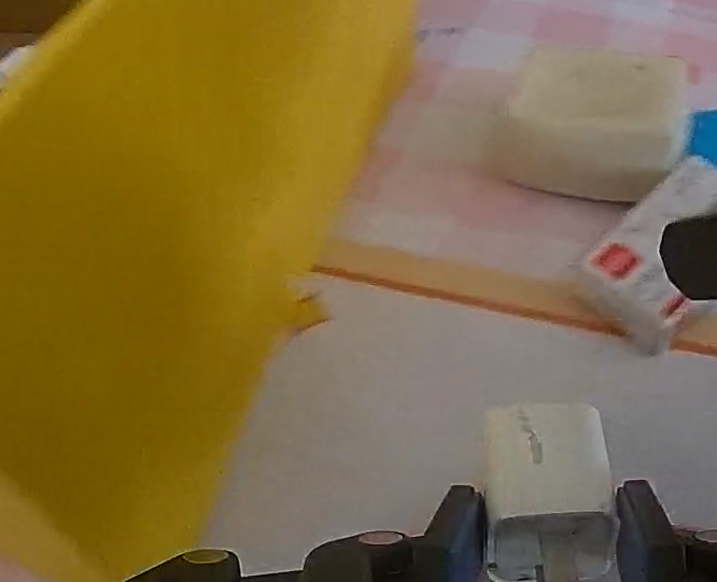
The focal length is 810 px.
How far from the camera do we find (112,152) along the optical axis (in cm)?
12.7

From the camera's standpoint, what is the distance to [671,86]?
223mm

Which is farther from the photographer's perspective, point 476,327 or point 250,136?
point 476,327

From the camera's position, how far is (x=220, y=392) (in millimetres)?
186

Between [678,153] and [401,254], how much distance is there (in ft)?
0.29

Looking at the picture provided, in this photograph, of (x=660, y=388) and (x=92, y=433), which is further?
(x=660, y=388)

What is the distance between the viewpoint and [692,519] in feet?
0.57

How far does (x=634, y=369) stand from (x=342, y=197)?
10.3 cm

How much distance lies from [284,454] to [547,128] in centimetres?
11.9

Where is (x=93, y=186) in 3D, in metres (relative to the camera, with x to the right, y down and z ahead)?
(-0.043, -0.016, 0.124)

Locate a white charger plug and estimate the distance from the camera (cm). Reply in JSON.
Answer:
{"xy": [551, 482], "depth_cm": 13.2}

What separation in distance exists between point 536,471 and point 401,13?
0.590ft

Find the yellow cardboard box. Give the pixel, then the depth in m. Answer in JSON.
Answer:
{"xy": [144, 170], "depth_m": 0.138}

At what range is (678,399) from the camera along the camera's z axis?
0.19 meters

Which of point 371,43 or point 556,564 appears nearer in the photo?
point 556,564

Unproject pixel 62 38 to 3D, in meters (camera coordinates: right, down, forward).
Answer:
(-0.046, -0.037, 0.110)

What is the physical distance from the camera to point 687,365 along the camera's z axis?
7.88 inches

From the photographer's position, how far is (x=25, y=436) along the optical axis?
0.380ft

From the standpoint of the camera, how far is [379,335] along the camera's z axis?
0.22 metres
